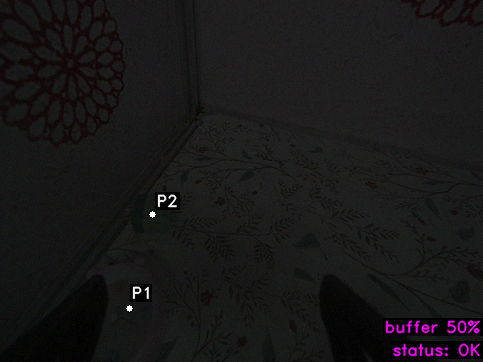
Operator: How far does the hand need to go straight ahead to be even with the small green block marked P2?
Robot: ~0.149 m.
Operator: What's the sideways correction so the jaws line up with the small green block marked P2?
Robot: 0.076 m to the left.
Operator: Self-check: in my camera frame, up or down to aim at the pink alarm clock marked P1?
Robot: Down.
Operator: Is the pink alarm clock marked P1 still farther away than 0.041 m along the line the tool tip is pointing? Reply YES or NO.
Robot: YES.
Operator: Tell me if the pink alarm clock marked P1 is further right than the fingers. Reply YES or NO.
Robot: NO.
